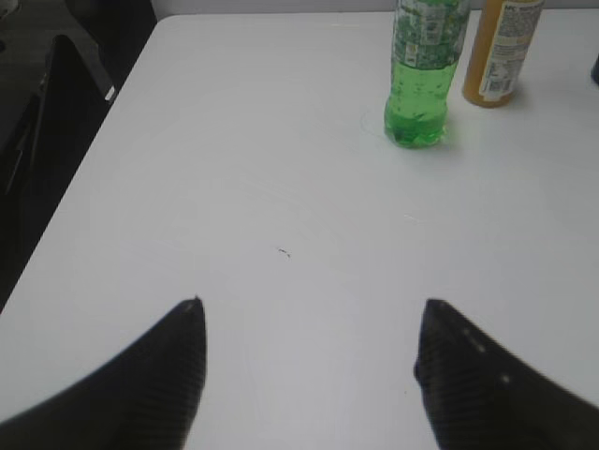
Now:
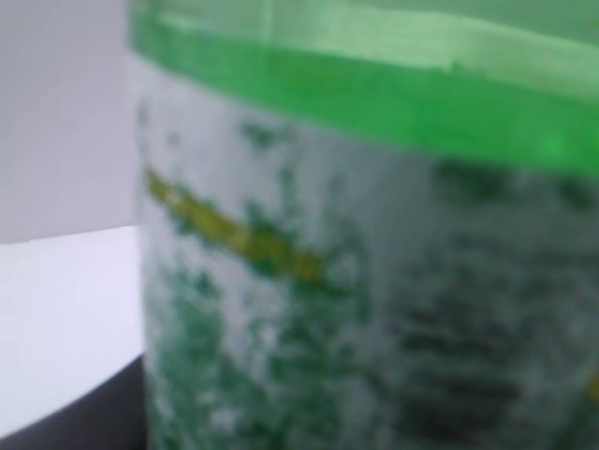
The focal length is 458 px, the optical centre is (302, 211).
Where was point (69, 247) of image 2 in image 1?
[277, 24]
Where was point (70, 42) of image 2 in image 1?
out of view
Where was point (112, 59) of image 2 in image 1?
out of view
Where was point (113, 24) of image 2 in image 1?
out of view
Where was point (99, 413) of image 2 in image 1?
on the gripper
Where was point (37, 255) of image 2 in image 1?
[259, 27]
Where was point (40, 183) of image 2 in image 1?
out of view
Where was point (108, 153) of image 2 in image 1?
out of view
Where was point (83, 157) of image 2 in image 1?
out of view
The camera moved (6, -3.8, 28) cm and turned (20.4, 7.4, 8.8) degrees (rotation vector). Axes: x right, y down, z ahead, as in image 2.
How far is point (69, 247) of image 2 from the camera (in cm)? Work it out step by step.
In image 1: (277, 24)
Lens distortion: small
Without the rotation = (277, 24) rotated by (-20.4, -7.4, -8.8) degrees = (206, 204)
Disparity in x = 206 - 69 = 137 px
Pixels from centre = 206 - 302 = -96 px
Depth = (focal length * move right - pixels from centre * move ahead) / disparity = (458 * 6 - (-96) * 28) / 137 = (2748 - (-2688)) / 137 = 5436 / 137 = 39.7 cm
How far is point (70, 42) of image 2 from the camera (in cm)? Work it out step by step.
In image 1: out of view, so can't triangulate
Depth: about 34.1 cm
